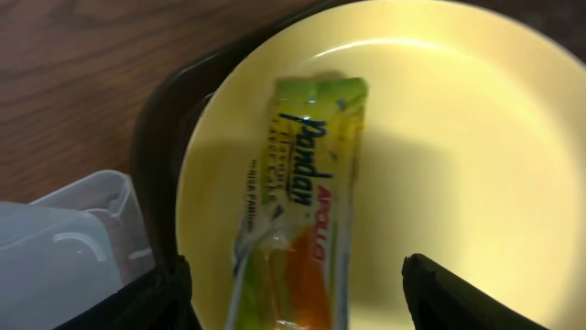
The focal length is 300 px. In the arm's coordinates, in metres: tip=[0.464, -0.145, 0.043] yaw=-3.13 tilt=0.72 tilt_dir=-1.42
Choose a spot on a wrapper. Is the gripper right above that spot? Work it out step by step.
Wrapper: pixel (306, 211)
Going straight down, the gripper lands at: (299, 265)
Gap right in the image ~ 0.002 m
Gap up in the image ~ 0.022 m
Image right, in the arm's axes = (cos(yaw), sin(yaw)) = (cos(-3.13), sin(-3.13)) = (-1.000, -0.012)
Image up, in the arm's axes = (-sin(yaw), cos(yaw)) = (0.012, -1.000)
Move = gap right * image right + gap up * image up = 0.002 * (-1.000, -0.012) + 0.022 * (0.012, -1.000) = (-0.002, -0.022) m
Target = tip + move = (0.464, -0.145) + (-0.002, -0.022) = (0.462, -0.167) m
Length of the move = sqrt((-0.002)**2 + (-0.022)**2) = 0.022 m
Lined up (within 0.02 m)? 0.022 >= 0.02, so no
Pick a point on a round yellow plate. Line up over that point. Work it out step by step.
Round yellow plate: pixel (458, 137)
Going straight down, the gripper lands at: (299, 265)
Gap right in the image ~ 0.073 m
Gap up in the image ~ 0.057 m
Image right, in the arm's axes = (cos(yaw), sin(yaw)) = (cos(-3.13), sin(-3.13)) = (-1.000, -0.012)
Image up, in the arm's axes = (-sin(yaw), cos(yaw)) = (0.012, -1.000)
Move = gap right * image right + gap up * image up = 0.073 * (-1.000, -0.012) + 0.057 * (0.012, -1.000) = (-0.072, -0.058) m
Target = tip + move = (0.464, -0.145) + (-0.072, -0.058) = (0.392, -0.203) m
Length of the move = sqrt((-0.072)**2 + (-0.058)**2) = 0.092 m
Lined up before moving (within 0.02 m)? 0.092 >= 0.02, so no
